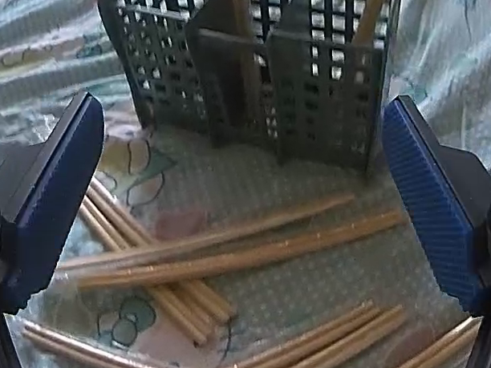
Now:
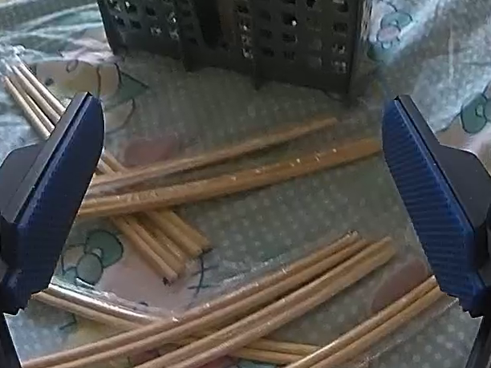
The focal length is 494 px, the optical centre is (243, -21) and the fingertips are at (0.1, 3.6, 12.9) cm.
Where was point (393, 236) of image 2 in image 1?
[404, 305]
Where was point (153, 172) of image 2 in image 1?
[183, 246]
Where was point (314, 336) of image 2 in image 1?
out of view
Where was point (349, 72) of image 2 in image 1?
[367, 152]
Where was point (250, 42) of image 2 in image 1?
[275, 124]
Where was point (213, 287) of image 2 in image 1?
[239, 350]
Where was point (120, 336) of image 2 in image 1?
out of view
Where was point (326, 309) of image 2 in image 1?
out of view
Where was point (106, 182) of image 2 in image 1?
[139, 254]
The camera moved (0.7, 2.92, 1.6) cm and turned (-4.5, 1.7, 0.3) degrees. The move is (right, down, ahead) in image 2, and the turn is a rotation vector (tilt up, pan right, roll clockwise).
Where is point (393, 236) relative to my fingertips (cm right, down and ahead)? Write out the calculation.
In image 1: (404, 305)
Lens distortion: too large to triangulate
Depth by eye ≈ 20.7 cm
Right of the camera ≈ 7.2 cm
Down from the camera ≈ 12.4 cm
From the fingertips = (right, down, depth) − fingertips = (7.2, 12.4, 20.7) − (0.1, 3.6, 12.9) = (7.1, 8.8, 7.8) cm
Would the fingertips close on that exact spot? no
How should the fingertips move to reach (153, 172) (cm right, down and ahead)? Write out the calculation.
In image 1: (183, 246)
Lens distortion: too large to triangulate
Depth by eye ≈ 24.5 cm
Right of the camera ≈ -4.8 cm
Down from the camera ≈ 10.3 cm
From the fingertips = (right, down, depth) − fingertips = (-4.8, 10.3, 24.5) − (0.1, 3.6, 12.9) = (-4.9, 6.7, 11.6) cm
Would the fingertips close on that exact spot? no
